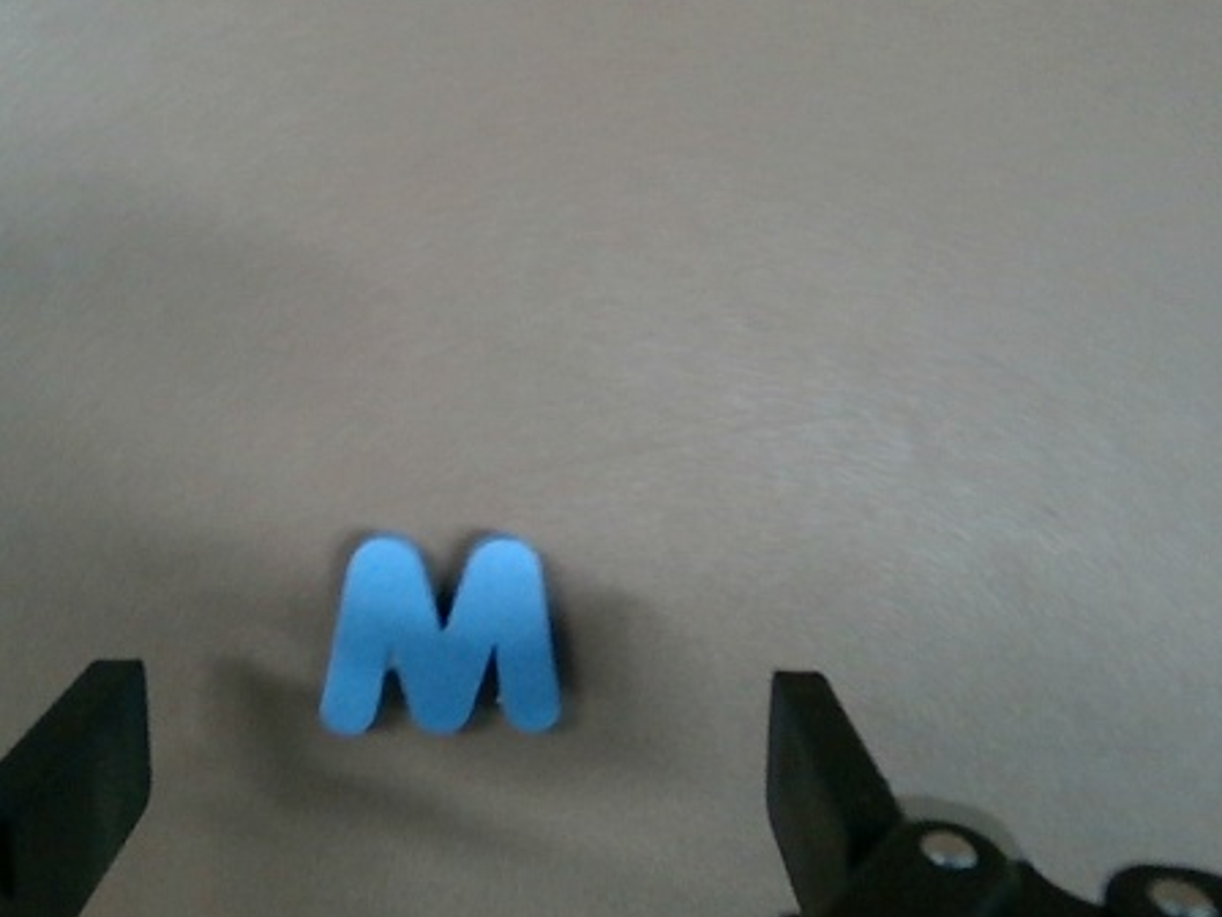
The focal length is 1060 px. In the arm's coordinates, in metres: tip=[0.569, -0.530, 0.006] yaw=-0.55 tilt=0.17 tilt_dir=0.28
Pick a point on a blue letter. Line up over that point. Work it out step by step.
Blue letter: at (388, 626)
Going straight down, the gripper lands at: (458, 711)
Offset right in the picture ~ -0.010 m
Offset up in the picture ~ 0.015 m
Picture right, in the arm's axes = (cos(yaw), sin(yaw)) = (cos(-0.55), sin(-0.55)) = (0.853, -0.523)
Picture up, in the arm's axes = (-sin(yaw), cos(yaw)) = (0.523, 0.853)
Move = offset right * picture right + offset up * picture up = -0.010 * (0.853, -0.523) + 0.015 * (0.523, 0.853) = (-0.001, 0.018) m
Goal = tip + move = (0.569, -0.530) + (-0.001, 0.018) = (0.568, -0.512) m
Length of the move = sqrt((-0.001)**2 + 0.018**2) = 0.018 m
Lined up already (within 0.02 m)? 0.018 < 0.02, so yes
